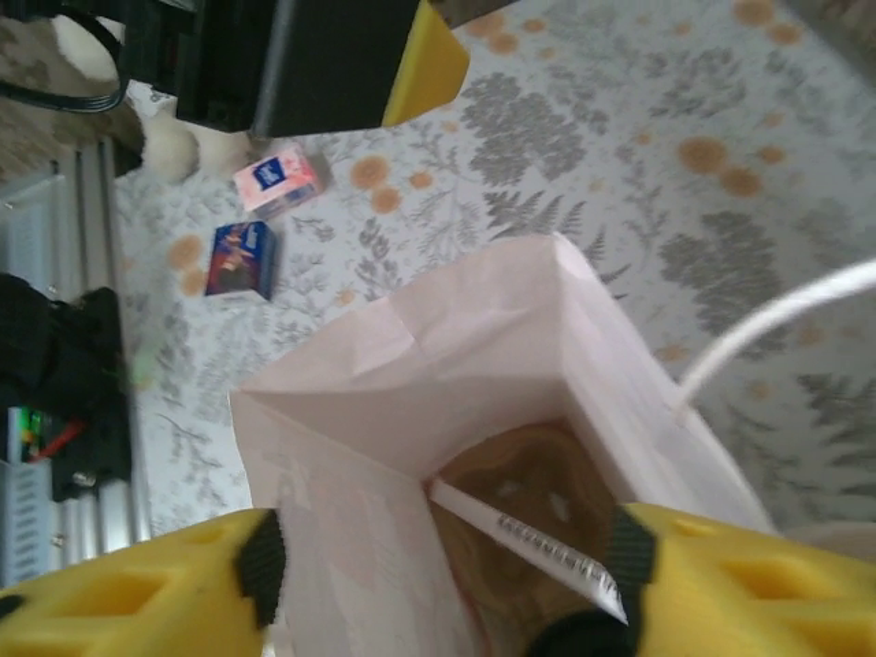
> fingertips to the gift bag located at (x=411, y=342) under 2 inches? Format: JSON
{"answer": false}
